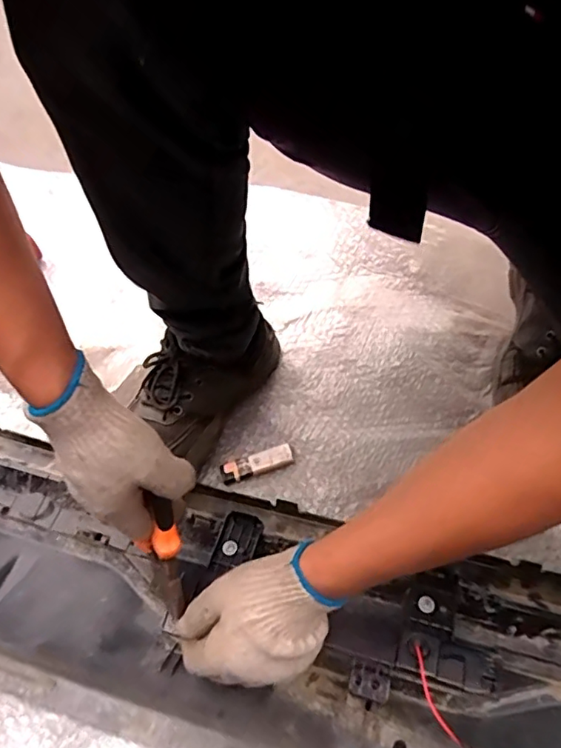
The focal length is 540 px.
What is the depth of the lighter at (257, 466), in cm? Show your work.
Edges: (221, 476), (293, 452)
True size: about 8.2 cm
Size in the image = sqrt((293 - 221)^2 + (476 - 452)^2) = 76 px
Depth = focal length * true size / size in the image = 540 * 8.2 / 76 = 58.3 cm
